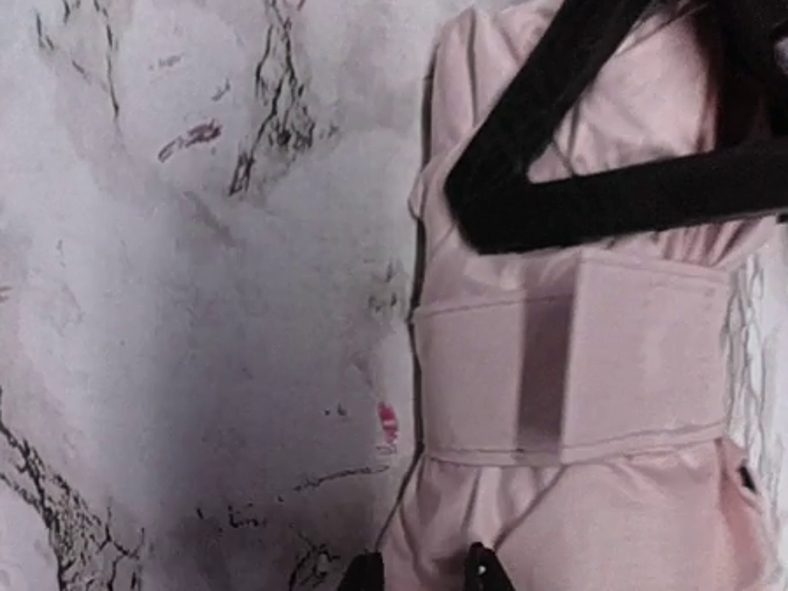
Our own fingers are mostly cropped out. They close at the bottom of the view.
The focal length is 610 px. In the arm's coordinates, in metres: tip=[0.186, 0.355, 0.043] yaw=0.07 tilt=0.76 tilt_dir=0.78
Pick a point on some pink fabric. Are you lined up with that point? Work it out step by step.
Pink fabric: pixel (581, 458)
Going straight down, the gripper lands at: (333, 520)
Gap right in the picture ~ 0.019 m
Gap up in the picture ~ 0.022 m
Picture right, in the arm's axes = (cos(yaw), sin(yaw)) = (cos(0.07), sin(0.07)) = (0.998, 0.070)
Picture up, in the arm's axes = (-sin(yaw), cos(yaw)) = (-0.070, 0.998)
Move = gap right * picture right + gap up * picture up = 0.019 * (0.998, 0.070) + 0.022 * (-0.070, 0.998) = (0.017, 0.023) m
New position = tip + move = (0.186, 0.355) + (0.017, 0.023) = (0.203, 0.378) m
Length of the move = sqrt(0.017**2 + 0.023**2) = 0.029 m
Lined up (within 0.02 m)? 0.029 >= 0.02, so no
